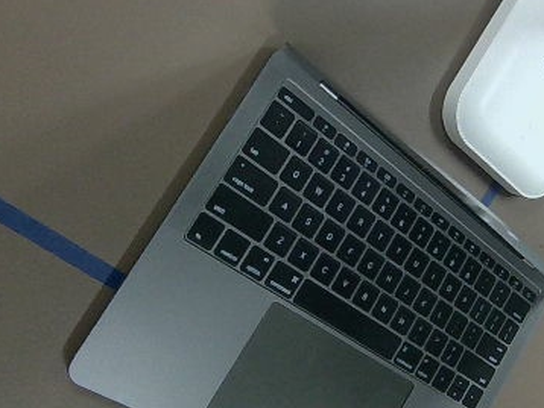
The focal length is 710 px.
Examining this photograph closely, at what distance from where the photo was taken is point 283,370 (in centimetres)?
43.9

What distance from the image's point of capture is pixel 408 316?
478 mm

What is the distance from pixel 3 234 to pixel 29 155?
0.040m

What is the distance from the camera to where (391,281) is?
0.465m

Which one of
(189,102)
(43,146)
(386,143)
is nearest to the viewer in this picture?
(43,146)

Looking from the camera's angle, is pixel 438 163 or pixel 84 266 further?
pixel 438 163

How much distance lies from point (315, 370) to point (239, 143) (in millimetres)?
158

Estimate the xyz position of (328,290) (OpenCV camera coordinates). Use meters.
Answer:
(0.036, 0.054, 0.443)

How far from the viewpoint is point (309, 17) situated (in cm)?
40.6

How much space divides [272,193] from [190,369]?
0.111 metres

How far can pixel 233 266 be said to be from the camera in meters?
0.410

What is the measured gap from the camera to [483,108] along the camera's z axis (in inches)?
18.06

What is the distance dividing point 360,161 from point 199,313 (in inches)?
5.27

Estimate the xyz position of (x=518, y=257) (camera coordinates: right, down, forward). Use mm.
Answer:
(186, 40, 519)

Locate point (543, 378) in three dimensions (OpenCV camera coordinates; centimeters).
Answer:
(22.2, 14.4, 56.5)

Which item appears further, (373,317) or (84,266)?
(373,317)

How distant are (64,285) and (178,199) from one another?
73mm

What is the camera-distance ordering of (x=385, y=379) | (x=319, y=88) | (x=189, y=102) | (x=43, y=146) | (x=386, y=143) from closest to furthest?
(x=43, y=146) < (x=189, y=102) < (x=319, y=88) < (x=386, y=143) < (x=385, y=379)

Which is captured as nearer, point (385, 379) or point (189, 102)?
point (189, 102)

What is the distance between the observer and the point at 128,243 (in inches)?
15.11

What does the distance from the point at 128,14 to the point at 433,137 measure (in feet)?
0.706

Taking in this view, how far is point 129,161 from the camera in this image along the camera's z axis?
1.231 feet

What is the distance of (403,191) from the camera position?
45.5cm
